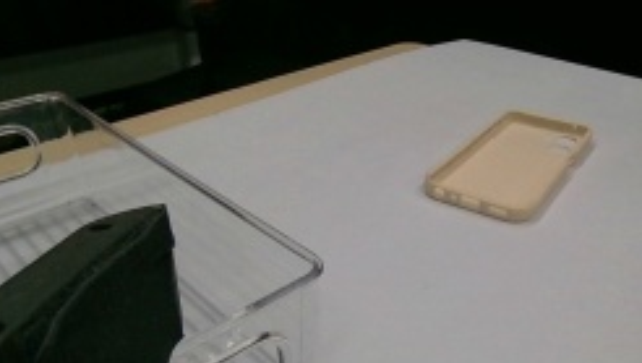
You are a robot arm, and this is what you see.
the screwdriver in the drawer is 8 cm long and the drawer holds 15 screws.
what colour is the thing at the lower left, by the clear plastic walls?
it's a very dark, almost black colour.
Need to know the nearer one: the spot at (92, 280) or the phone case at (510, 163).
the spot at (92, 280)
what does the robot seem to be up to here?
probably putting something in a bin
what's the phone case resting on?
it's lying on the white tabletop.
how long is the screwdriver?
8 cm
